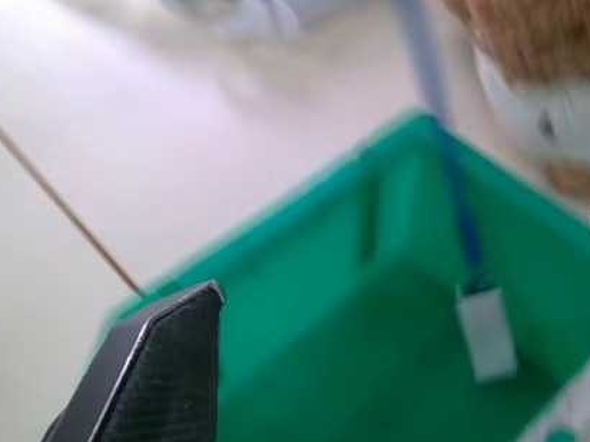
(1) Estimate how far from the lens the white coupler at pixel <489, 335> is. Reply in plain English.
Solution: 213 millimeters, roughly.
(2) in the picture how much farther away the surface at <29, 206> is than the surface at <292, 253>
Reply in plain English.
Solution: Roughly 77 millimeters.
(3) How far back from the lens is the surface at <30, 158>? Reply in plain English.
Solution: 317 millimeters.
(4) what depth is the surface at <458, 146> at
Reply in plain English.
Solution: Estimated at 202 millimeters.
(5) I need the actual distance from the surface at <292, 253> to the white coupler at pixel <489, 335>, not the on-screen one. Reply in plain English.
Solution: They're about 82 millimeters apart.
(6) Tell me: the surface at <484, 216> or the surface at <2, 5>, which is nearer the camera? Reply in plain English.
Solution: The surface at <484, 216> is closer to the camera.
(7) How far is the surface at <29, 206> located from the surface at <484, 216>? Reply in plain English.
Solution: It's about 222 millimeters.
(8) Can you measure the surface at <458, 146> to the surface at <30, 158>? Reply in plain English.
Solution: It's about 232 millimeters.
